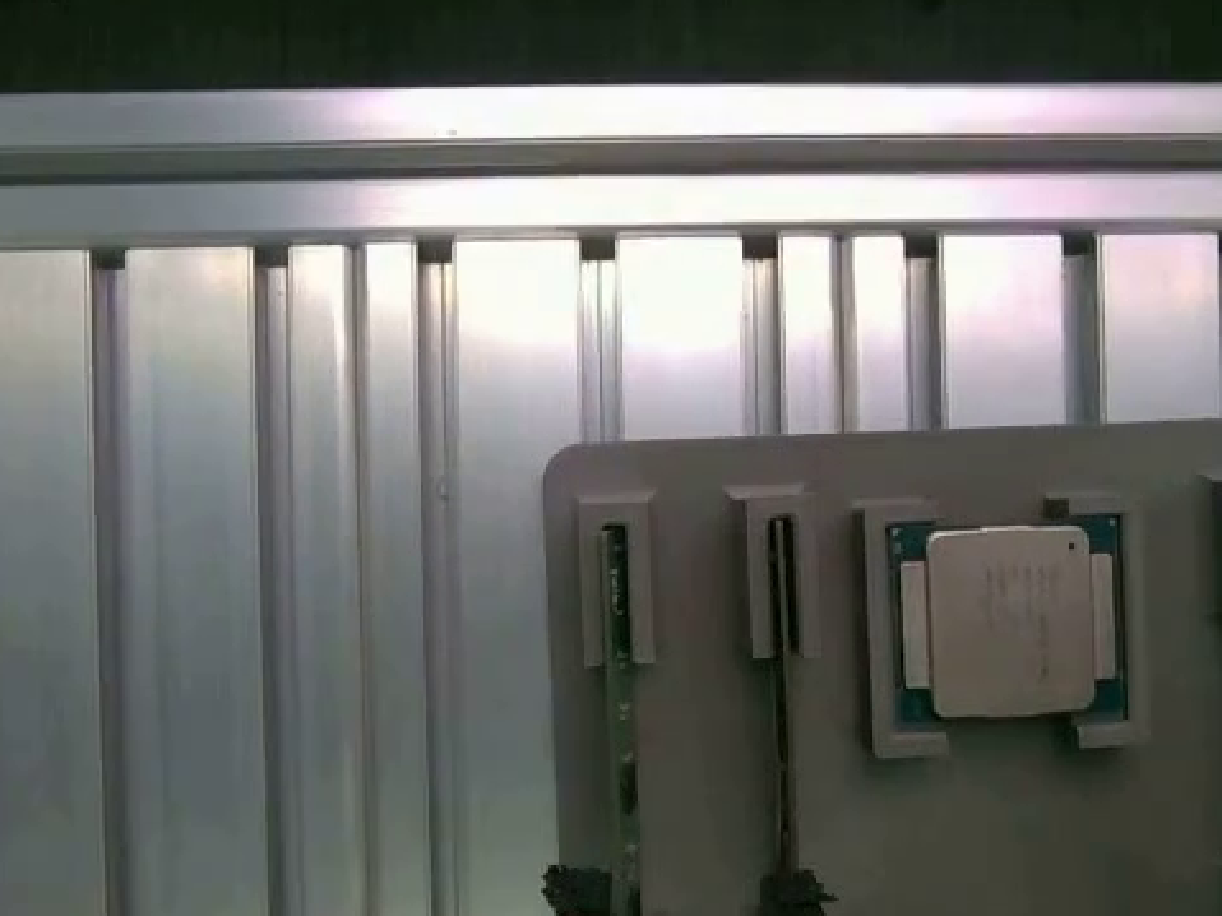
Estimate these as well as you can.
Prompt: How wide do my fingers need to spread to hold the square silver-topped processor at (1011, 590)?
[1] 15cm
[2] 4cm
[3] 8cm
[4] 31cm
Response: [2]

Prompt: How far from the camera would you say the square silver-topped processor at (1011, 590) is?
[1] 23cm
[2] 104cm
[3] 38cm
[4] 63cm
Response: [1]

